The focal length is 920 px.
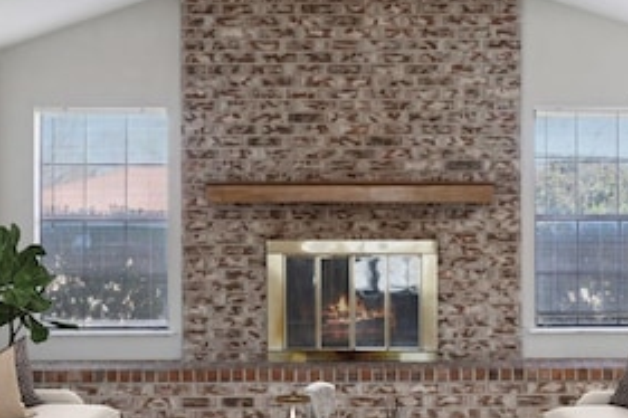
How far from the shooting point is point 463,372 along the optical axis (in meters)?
6.50

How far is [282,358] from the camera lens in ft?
22.6

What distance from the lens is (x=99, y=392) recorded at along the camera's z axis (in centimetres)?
655

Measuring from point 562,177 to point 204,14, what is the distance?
3064 mm

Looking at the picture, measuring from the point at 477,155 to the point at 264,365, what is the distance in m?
2.27

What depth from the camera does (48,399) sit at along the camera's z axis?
201 inches

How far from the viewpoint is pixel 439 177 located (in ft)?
23.1

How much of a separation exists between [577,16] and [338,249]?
261 cm

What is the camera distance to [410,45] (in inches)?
279

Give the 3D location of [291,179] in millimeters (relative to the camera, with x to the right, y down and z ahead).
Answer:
(-165, -217, 7018)

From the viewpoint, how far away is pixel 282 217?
23.1ft

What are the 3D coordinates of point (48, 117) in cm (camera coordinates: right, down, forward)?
(-209, -72, 740)

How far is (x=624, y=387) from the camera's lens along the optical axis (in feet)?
15.6

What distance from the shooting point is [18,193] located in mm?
7311

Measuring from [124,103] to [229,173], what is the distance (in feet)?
3.32

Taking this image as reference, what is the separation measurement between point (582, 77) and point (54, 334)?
4575mm

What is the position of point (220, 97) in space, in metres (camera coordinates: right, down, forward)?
(-0.71, -0.85, 7.11)

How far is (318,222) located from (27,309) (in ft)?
7.17
